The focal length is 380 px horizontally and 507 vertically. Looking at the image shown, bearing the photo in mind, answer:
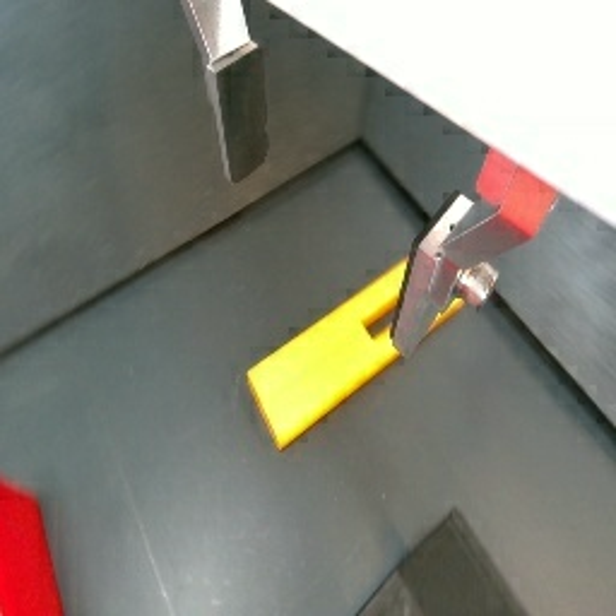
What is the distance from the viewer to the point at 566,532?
210mm

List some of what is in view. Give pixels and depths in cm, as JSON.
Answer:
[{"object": "yellow bar", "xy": [345, 364], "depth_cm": 23.0}]

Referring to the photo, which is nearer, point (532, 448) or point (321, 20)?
point (321, 20)

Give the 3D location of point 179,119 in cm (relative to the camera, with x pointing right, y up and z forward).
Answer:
(-8.3, 9.7, 25.6)

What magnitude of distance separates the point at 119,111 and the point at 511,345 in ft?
0.940

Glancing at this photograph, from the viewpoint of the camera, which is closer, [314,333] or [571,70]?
[571,70]

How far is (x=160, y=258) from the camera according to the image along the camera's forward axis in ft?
0.895

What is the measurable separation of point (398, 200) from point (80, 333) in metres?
0.247

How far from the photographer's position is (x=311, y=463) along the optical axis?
0.718 feet

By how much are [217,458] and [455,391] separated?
0.501ft

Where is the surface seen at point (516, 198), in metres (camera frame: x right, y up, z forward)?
(0.049, 0.019, 0.084)

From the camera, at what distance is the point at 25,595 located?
0.526ft

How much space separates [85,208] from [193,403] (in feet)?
0.385

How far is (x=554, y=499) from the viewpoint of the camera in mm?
217

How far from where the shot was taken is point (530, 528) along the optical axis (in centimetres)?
21.0

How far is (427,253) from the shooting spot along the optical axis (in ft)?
0.356

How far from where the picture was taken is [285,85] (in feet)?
0.939
